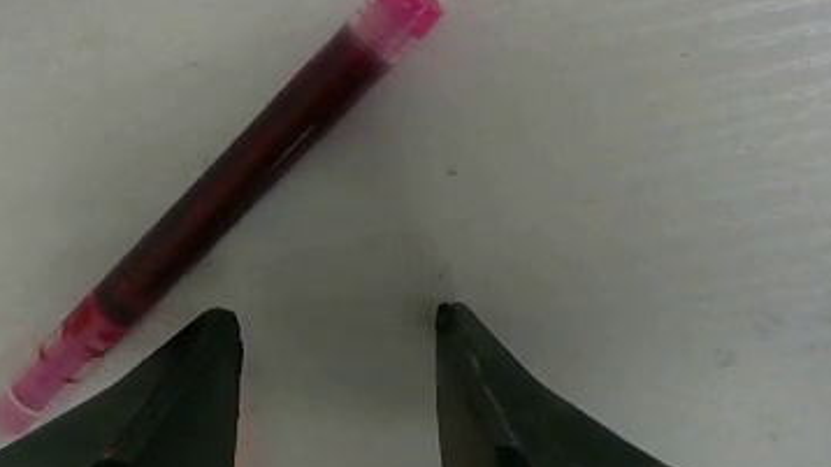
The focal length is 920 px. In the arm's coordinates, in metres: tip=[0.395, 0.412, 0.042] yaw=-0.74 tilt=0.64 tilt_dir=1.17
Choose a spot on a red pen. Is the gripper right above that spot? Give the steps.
Red pen: pixel (402, 12)
Spot straight below the gripper: (345, 313)
Error right in the picture ≈ 0.011 m
Error up in the picture ≈ 0.050 m
Picture right, in the arm's axes = (cos(yaw), sin(yaw)) = (cos(-0.74), sin(-0.74)) = (0.738, -0.674)
Picture up, in the arm's axes = (-sin(yaw), cos(yaw)) = (0.674, 0.738)
Move = error right · picture right + error up · picture up = 0.011 · (0.738, -0.674) + 0.050 · (0.674, 0.738) = (0.042, 0.029) m
New position = tip + move = (0.395, 0.412) + (0.042, 0.029) = (0.437, 0.441) m
Distance to move = √(0.042² + 0.029²) = 0.051 m
Lined up (within 0.02 m)? 0.051 ≥ 0.02, so no
